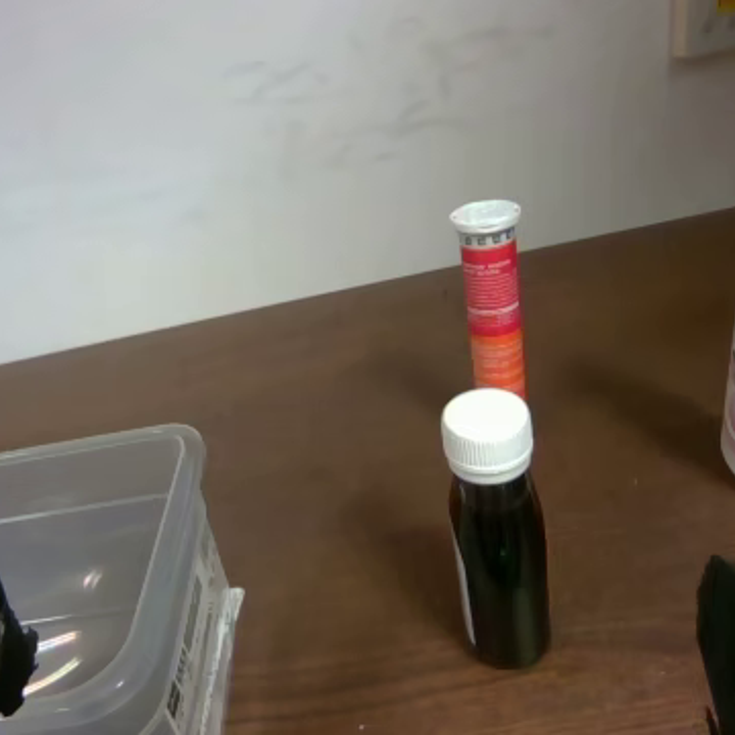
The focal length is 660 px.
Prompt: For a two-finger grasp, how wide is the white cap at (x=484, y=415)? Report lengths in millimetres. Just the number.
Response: 28

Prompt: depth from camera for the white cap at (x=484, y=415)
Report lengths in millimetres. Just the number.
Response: 221

